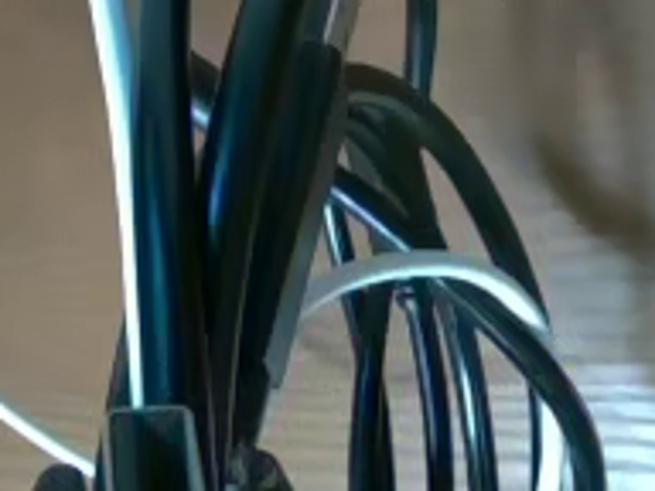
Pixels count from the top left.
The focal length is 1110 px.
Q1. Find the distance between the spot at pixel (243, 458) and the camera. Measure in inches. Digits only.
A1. 3.8

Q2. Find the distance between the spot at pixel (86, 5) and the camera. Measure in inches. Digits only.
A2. 11.2

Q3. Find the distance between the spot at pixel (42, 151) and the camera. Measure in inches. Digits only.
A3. 12.0

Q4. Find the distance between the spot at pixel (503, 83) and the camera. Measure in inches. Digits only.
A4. 9.0

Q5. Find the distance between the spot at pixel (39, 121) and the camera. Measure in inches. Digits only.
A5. 11.9

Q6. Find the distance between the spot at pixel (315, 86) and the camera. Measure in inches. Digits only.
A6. 4.6

